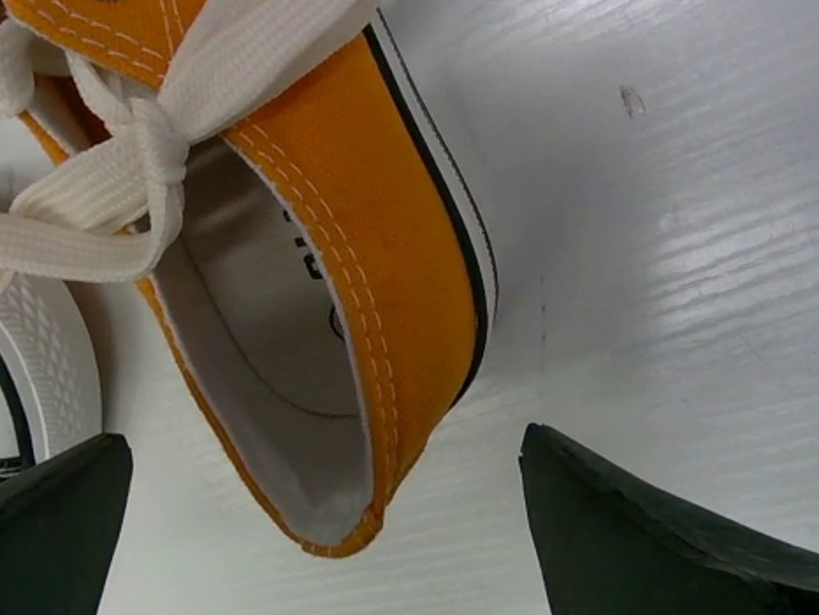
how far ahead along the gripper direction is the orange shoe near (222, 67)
Roughly 1.6 centimetres.
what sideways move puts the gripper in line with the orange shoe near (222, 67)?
About 1.3 centimetres to the left.
